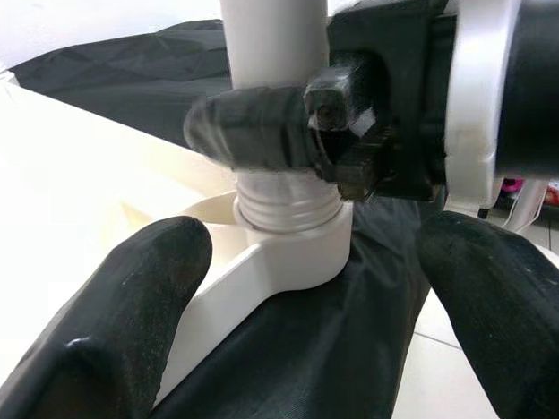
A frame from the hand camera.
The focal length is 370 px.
| point (212, 358) behind point (176, 268) (depth) (inches) | 3 |
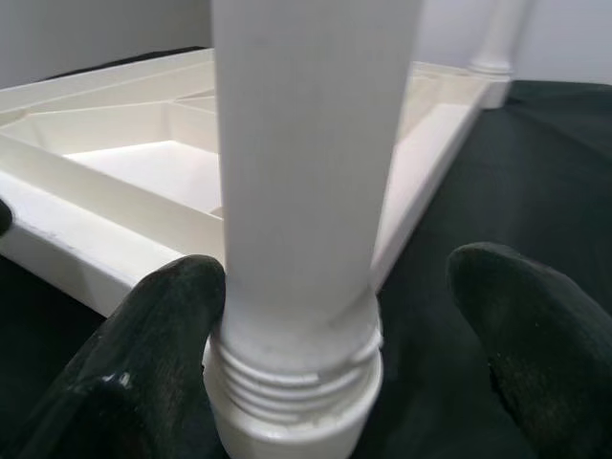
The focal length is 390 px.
| point (112, 131) behind point (255, 151) (depth) (inches) | 8 |
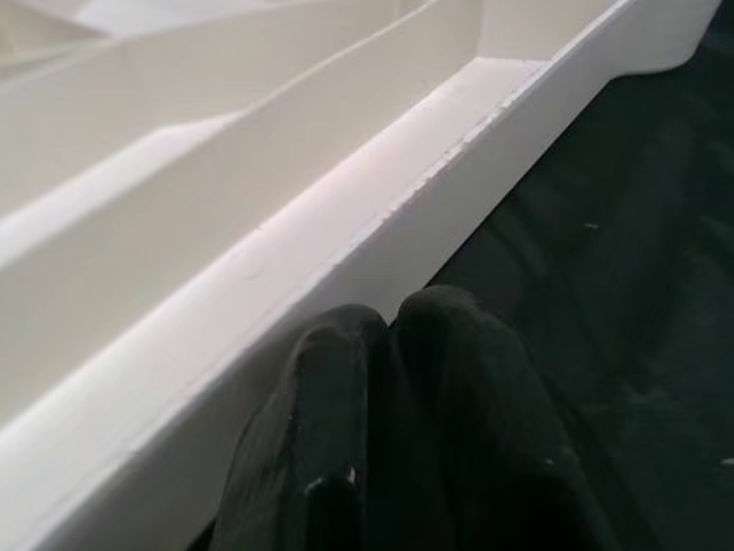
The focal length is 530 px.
| point (520, 182) behind point (721, 452) (depth) (inches) | 2 |
